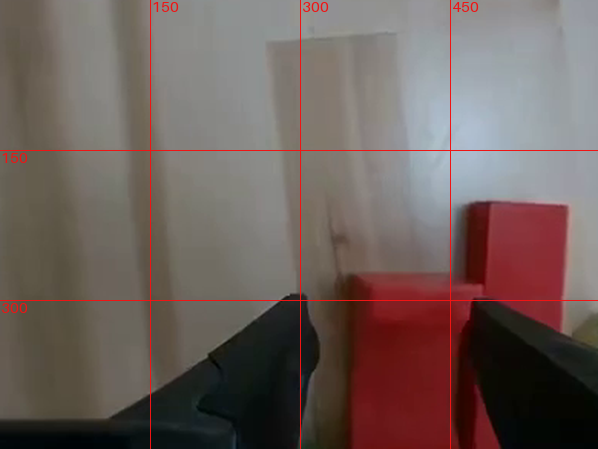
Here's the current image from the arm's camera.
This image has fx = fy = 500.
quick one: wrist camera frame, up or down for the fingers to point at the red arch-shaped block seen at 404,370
down
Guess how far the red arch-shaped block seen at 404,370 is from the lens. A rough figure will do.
12 cm
